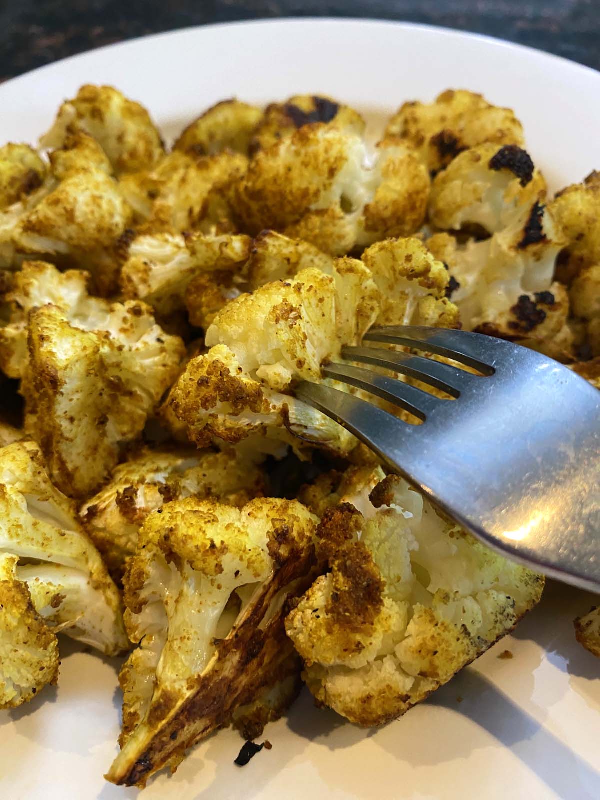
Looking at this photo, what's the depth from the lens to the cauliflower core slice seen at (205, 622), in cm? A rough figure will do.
Approximately 14 cm.
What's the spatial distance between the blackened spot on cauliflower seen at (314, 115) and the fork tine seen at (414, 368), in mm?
They're about 94 mm apart.
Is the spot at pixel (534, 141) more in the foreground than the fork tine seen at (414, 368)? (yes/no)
No
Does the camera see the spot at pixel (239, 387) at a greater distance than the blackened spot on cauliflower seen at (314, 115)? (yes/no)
No
